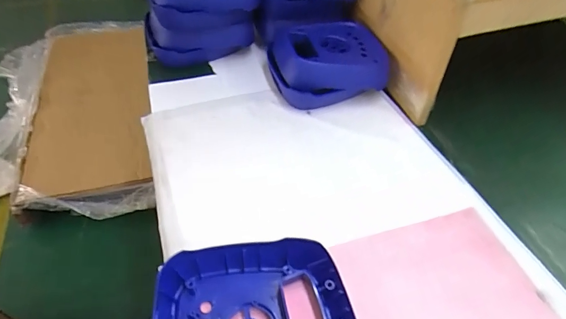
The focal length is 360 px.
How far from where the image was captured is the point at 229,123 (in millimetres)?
552

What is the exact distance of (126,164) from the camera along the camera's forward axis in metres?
1.546

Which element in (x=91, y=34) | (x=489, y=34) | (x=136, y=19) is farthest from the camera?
(x=136, y=19)

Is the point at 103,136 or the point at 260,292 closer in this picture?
the point at 260,292

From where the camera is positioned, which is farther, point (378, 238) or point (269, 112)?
point (269, 112)

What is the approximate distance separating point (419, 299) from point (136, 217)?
112.3 cm

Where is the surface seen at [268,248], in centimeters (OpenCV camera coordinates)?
(-1.5, 9.3, 38.2)

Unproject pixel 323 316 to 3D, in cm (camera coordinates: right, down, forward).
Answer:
(4.0, 15.7, 36.5)

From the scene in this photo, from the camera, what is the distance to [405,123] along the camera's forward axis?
577 mm

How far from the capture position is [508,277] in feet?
1.316

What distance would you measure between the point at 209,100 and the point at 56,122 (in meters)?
1.205

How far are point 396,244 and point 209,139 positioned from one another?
1.008 feet

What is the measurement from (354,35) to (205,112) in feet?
1.005

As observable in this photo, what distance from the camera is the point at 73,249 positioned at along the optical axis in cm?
131.3

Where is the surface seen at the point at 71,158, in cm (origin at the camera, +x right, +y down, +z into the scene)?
(-88.6, -0.3, 152.5)

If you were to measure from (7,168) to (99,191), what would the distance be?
49.9 centimetres

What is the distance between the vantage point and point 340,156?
60.2cm

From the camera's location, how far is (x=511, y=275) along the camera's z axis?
40.2 centimetres

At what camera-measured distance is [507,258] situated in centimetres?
41.7

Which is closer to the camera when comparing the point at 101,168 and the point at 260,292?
the point at 260,292

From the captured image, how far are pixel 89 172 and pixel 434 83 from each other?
4.796ft

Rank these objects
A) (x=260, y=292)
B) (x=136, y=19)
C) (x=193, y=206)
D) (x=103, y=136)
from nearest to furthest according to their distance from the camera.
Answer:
(x=260, y=292), (x=193, y=206), (x=103, y=136), (x=136, y=19)

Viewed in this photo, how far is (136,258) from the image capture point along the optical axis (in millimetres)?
1344
